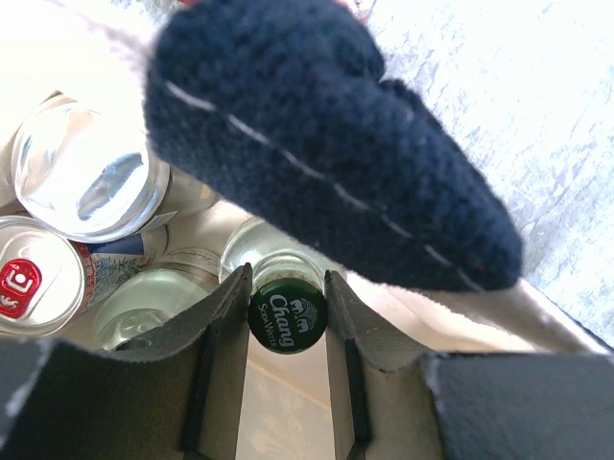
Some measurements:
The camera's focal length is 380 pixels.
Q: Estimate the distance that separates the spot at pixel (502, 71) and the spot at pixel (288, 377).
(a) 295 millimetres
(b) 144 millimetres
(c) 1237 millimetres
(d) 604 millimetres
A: (a) 295 millimetres
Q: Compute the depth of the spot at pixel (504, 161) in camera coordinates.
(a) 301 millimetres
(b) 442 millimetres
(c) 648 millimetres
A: (a) 301 millimetres
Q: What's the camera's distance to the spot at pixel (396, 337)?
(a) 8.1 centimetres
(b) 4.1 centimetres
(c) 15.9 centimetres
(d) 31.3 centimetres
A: (a) 8.1 centimetres
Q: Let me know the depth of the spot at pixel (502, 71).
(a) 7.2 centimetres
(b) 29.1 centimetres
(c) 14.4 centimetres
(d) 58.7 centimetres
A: (b) 29.1 centimetres
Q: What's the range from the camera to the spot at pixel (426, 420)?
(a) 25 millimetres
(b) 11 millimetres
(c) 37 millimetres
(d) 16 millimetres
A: (c) 37 millimetres
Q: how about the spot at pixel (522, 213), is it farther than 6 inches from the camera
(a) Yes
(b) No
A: (a) Yes
